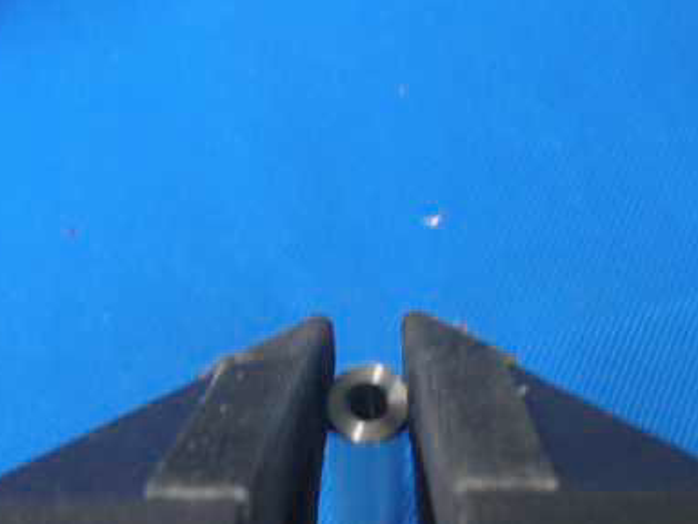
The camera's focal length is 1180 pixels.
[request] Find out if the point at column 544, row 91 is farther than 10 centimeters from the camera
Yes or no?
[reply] Yes
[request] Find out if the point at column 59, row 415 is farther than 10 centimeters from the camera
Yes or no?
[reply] Yes
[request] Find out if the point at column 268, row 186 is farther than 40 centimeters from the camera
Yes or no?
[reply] No
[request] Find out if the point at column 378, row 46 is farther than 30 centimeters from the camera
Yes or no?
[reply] No
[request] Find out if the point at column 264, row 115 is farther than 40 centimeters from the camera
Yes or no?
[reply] No
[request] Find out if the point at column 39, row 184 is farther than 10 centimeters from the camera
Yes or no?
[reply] Yes
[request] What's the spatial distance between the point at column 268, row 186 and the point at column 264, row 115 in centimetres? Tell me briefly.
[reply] They're about 1.7 centimeters apart.
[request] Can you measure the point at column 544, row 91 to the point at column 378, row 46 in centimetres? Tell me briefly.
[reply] Best guess: 3.7 centimeters.
